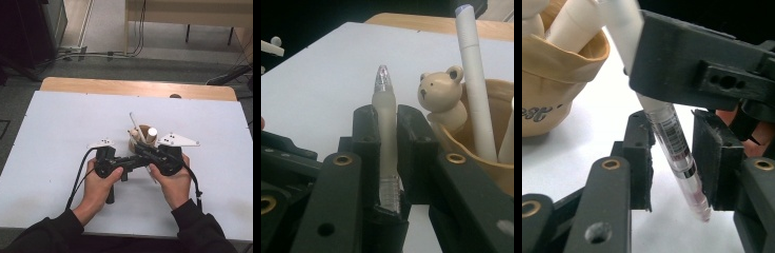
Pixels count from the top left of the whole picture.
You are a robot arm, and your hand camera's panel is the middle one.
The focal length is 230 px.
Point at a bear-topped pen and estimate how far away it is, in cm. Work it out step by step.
Location: (441, 95)
Edge pixels: (439, 72), (444, 127)
Span in the image = √((444 − 439)² + (127 − 72)²) = 55 px
Physical span ≈ 3.3 cm
Distance = focal length × physical span / span in the image = 230 × 3.3 / 55 = 13.8 cm
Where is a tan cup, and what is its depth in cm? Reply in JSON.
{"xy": [510, 169], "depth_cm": 11.5}
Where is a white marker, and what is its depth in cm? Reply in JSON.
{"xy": [475, 79], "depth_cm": 15.1}
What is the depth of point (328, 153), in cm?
25.5
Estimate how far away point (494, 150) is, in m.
0.151
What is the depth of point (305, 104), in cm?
33.2
